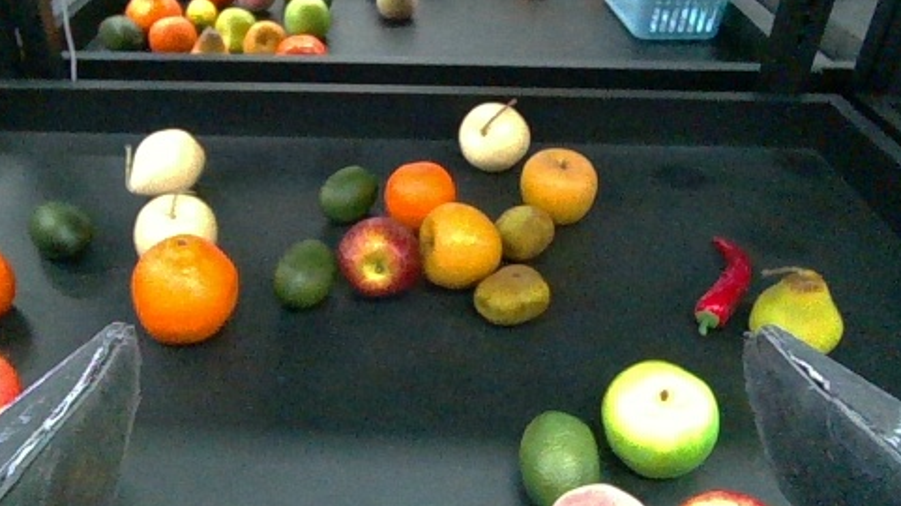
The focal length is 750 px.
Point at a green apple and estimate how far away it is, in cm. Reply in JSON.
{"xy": [660, 418], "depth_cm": 54.0}
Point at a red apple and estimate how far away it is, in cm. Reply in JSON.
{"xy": [379, 257], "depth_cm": 71.4}
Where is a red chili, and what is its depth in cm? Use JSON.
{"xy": [725, 282], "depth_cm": 73.1}
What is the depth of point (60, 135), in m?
1.028
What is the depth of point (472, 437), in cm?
59.7
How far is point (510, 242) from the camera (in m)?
0.787
